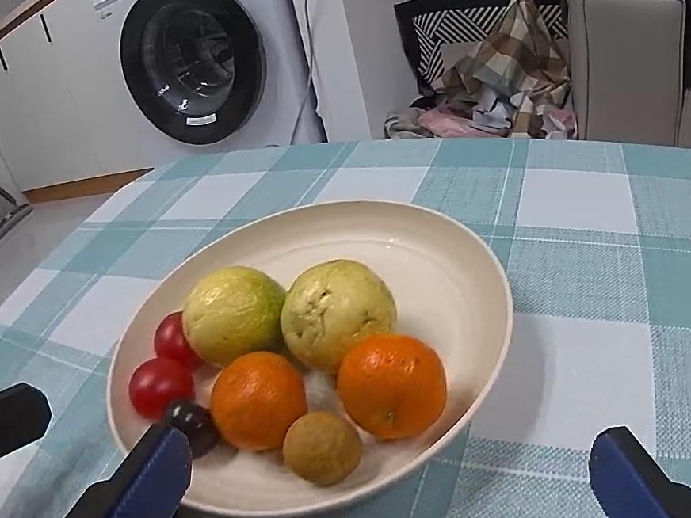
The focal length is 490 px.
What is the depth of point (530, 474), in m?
0.17
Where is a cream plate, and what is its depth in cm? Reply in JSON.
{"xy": [448, 284], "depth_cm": 24.5}
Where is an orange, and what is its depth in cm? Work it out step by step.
Location: (391, 381)
Endpoints: (337, 393), (445, 379)
Apparent size = √((445 - 337)² + (393 - 379)²) = 109 px
Real size ≈ 3.9 cm
Distance = focal length · real size / apparent size = 490 · 3.9 / 109 = 17.5 cm
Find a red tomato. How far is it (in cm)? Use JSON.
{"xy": [158, 381], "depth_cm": 19.8}
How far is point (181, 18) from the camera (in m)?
1.12
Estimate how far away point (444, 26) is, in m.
1.36
